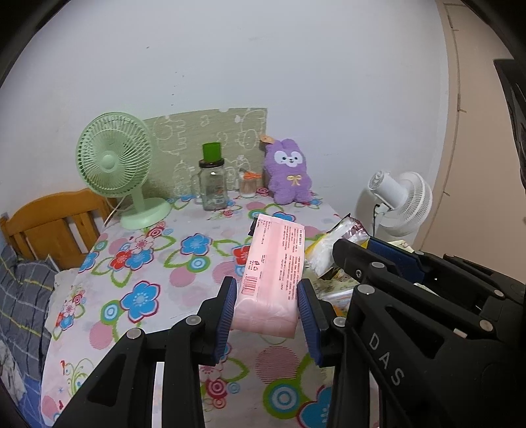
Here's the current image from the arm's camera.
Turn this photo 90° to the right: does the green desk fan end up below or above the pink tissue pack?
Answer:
Above
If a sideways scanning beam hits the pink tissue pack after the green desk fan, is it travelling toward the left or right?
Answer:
Right
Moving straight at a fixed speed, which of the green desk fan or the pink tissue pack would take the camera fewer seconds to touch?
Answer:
The pink tissue pack
